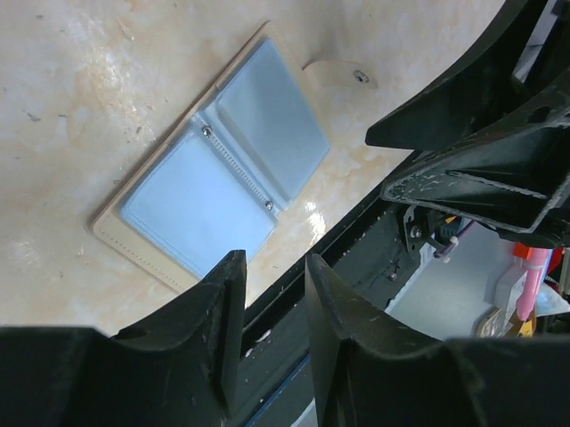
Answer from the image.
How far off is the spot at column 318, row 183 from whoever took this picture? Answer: 302 millimetres
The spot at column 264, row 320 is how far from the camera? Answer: 306 millimetres
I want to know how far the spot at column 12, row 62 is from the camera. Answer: 149 millimetres
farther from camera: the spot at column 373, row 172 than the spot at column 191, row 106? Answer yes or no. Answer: yes
